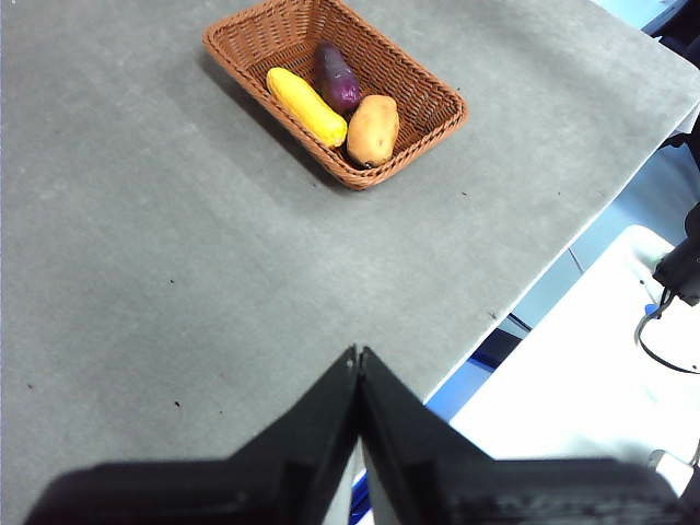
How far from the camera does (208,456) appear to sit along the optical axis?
1.365ft

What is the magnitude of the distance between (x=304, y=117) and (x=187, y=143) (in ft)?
0.46

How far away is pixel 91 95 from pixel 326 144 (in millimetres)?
290

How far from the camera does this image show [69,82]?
599 mm

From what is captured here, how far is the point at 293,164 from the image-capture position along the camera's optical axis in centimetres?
58.3

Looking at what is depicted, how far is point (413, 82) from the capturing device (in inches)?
23.95

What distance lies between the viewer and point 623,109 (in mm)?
712

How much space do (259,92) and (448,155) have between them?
24.0cm

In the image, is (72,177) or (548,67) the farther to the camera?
(548,67)

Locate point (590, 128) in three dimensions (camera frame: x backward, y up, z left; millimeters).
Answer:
(-683, 184, -317)

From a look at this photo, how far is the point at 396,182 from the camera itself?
59.1cm

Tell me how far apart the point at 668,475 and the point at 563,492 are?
1.664 ft

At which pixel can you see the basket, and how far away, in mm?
[334, 90], 597 mm

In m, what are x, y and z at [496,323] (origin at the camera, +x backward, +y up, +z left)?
(-0.516, -0.062, -0.143)

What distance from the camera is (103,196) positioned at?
527 millimetres

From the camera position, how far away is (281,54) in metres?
0.66

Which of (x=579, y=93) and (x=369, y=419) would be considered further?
(x=579, y=93)
